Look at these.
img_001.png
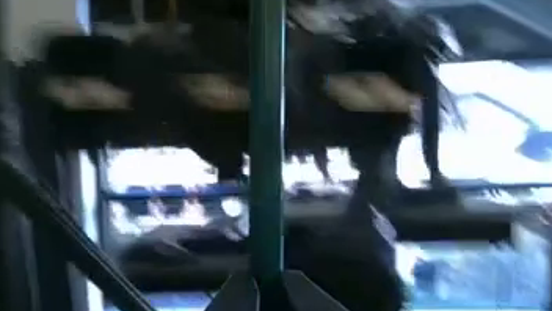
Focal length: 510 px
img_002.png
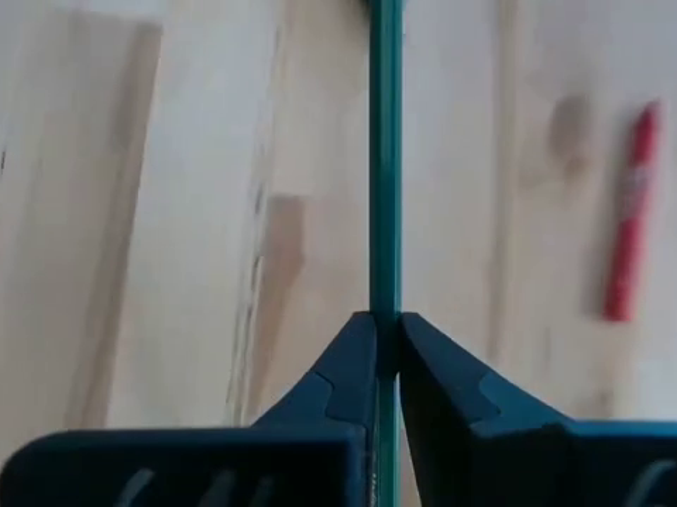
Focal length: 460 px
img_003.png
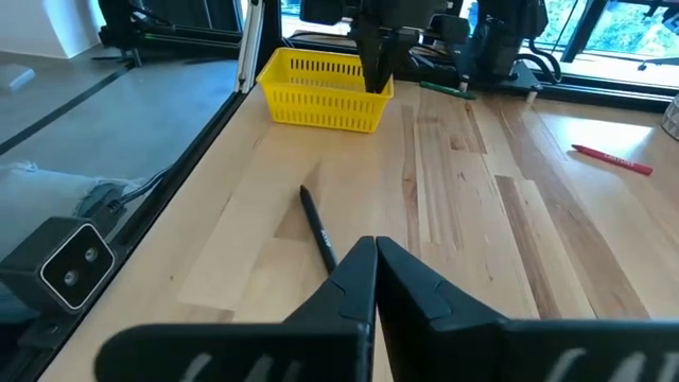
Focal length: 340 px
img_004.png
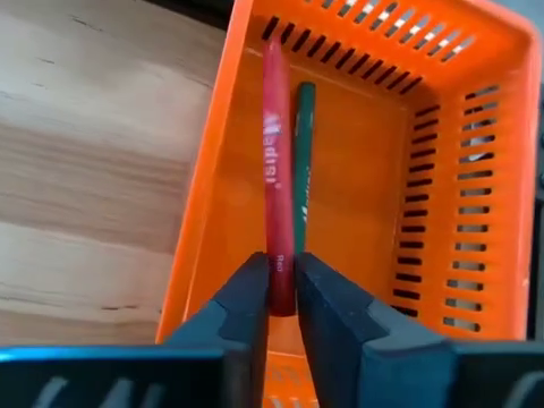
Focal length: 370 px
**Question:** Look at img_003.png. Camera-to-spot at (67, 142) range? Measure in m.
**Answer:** Close to 1.69 m.

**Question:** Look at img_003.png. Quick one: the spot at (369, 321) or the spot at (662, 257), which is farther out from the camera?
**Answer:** My answer is the spot at (662, 257).

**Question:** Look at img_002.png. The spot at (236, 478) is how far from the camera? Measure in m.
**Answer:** Estimated at 0.04 m.

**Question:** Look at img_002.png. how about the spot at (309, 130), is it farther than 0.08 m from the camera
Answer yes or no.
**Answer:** yes

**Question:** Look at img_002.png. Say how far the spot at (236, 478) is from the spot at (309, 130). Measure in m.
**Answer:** They're about 0.14 m apart.

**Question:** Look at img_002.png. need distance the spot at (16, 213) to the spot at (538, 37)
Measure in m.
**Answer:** ~0.20 m

